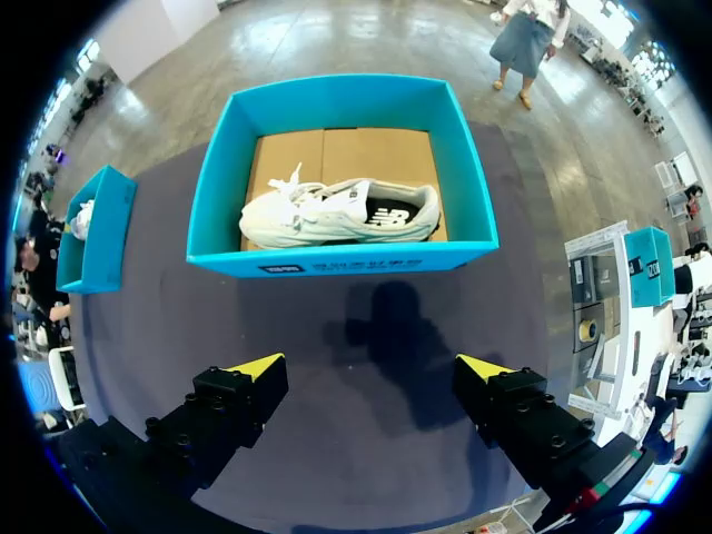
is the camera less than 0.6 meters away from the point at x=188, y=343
yes
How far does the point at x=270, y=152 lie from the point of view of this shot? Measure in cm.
about 38.2 centimeters
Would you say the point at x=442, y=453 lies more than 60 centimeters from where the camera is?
no
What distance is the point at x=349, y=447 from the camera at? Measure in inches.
about 12.7 inches
